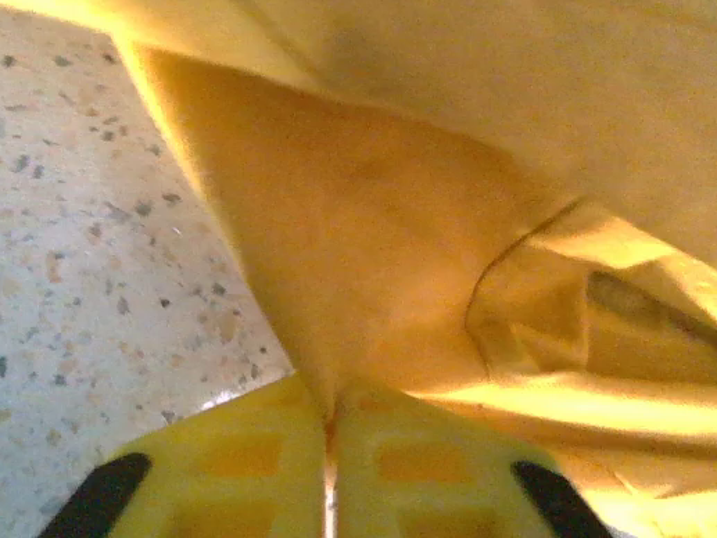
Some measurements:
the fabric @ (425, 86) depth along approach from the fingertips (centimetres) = 2.5
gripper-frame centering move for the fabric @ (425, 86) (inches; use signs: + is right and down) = [+0.6, -1.9]
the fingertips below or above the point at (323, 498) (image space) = above
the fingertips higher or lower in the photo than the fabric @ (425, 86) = lower
